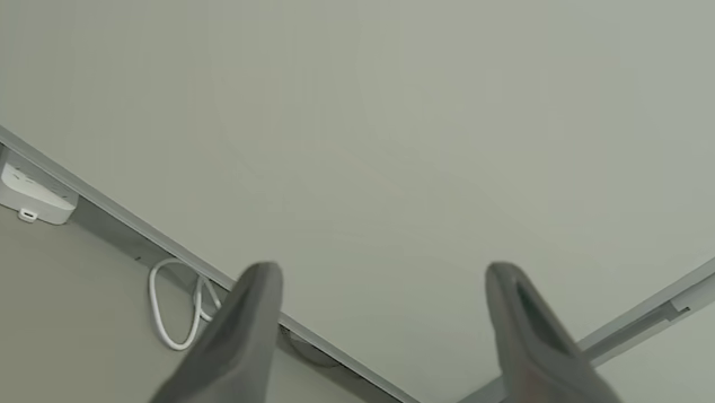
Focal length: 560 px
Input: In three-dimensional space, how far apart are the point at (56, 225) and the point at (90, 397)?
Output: 9.5 inches.
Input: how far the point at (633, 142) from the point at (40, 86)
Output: 27.1 inches.
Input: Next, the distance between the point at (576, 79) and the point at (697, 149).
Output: 7.3 inches.
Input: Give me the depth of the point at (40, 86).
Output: 25.5 inches.
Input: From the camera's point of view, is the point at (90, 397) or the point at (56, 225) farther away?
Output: The point at (56, 225).
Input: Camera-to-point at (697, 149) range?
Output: 25.3 inches.
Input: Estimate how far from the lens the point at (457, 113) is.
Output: 25.1 inches.
